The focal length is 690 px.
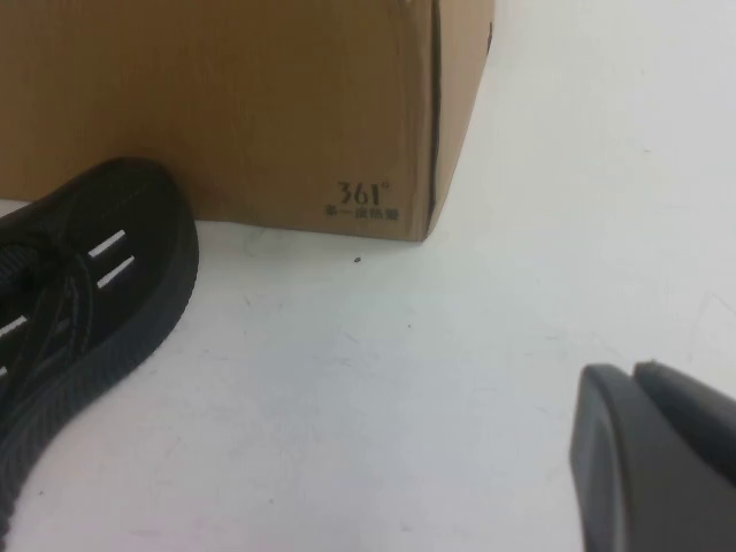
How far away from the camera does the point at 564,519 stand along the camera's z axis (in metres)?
0.220

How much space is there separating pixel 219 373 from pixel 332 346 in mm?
48

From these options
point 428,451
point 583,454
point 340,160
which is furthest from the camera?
point 340,160

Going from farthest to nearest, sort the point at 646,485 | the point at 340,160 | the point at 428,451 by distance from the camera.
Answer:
the point at 340,160
the point at 428,451
the point at 646,485

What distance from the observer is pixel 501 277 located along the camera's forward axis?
30.9 cm

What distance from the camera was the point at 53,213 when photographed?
0.293 meters

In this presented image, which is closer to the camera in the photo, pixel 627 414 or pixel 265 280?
pixel 627 414

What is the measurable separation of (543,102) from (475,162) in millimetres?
75

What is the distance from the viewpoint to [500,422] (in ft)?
0.821

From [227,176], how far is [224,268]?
0.044 meters

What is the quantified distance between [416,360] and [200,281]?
0.116m

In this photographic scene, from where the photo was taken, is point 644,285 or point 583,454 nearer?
point 583,454

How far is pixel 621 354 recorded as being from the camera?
26.8cm

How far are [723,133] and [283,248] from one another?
245 mm

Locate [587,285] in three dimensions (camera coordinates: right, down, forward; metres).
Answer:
(0.099, 0.001, 0.299)

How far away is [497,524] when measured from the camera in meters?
0.222

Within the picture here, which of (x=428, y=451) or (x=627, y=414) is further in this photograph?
(x=428, y=451)

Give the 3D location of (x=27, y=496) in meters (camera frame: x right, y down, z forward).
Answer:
(-0.118, 0.076, 0.249)

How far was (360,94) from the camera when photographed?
0.944ft

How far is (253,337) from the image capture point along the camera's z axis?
0.297 metres

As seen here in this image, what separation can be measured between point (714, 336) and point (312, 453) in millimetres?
161

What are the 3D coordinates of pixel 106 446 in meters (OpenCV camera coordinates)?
(-0.095, 0.061, 0.262)

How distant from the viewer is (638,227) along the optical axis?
325 millimetres
